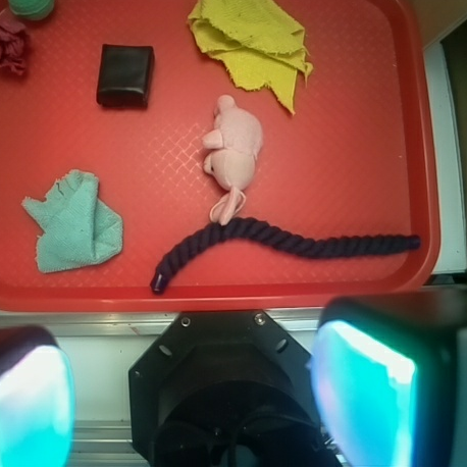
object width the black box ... 0.041 metres.
